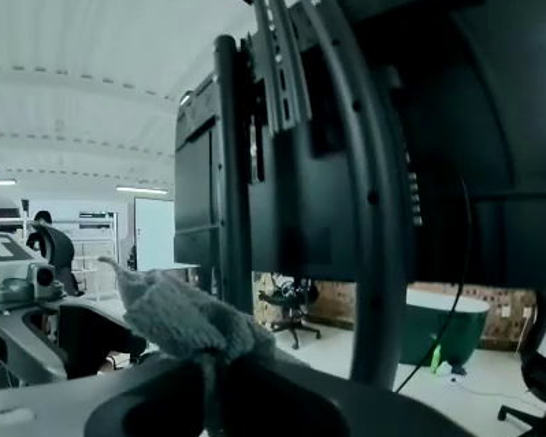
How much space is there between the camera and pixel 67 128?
1.980 m

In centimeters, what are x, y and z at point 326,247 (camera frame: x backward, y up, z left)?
(-32.2, -4.3, -8.3)

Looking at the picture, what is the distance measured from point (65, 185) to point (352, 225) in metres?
5.360

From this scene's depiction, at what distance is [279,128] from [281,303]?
2234 millimetres

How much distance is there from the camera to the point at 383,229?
0.626ft

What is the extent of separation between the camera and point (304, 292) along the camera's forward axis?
7.429ft

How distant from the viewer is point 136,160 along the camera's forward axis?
3365 mm

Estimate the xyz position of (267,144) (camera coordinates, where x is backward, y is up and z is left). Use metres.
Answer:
(-0.410, 0.146, 0.008)

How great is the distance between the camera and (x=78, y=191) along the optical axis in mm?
3317

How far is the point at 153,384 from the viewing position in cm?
5.3

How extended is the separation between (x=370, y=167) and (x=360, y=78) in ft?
0.319

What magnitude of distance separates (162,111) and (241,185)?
2.533 meters

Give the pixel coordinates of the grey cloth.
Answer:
(184, 311)

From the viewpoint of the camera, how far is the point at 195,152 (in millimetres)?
656

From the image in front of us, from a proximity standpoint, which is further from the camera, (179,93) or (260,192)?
(179,93)

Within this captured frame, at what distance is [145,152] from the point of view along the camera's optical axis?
10.877 feet

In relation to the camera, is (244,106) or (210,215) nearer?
(244,106)

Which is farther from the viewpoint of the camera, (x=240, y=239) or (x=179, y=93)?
(x=179, y=93)
